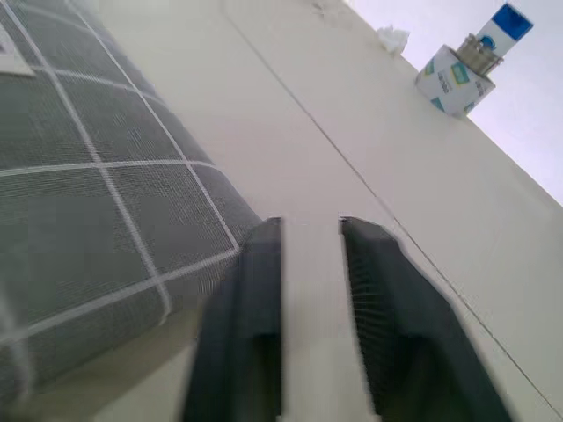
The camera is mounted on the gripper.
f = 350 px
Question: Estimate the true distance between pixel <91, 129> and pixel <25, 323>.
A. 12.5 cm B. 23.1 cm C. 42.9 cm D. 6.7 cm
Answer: D

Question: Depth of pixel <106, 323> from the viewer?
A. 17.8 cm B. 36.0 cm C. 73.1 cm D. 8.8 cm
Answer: D

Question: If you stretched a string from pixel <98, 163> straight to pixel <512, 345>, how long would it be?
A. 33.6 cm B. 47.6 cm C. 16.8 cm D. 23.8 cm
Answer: D

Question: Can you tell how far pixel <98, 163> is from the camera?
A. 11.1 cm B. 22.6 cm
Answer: A

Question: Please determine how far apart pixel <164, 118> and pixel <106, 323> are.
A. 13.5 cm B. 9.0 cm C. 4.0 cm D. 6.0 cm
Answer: B

